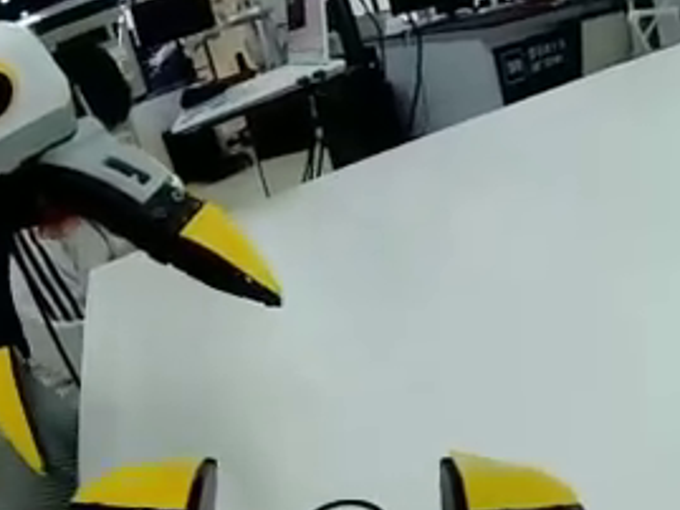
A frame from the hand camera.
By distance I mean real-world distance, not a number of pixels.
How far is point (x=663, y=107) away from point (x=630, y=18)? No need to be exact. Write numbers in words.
one hundred eighty-two centimetres
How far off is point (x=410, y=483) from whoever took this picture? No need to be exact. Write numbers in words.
twenty-two centimetres
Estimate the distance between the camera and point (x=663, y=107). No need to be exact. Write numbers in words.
fifty-six centimetres
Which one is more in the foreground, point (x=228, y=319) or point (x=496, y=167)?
point (x=228, y=319)
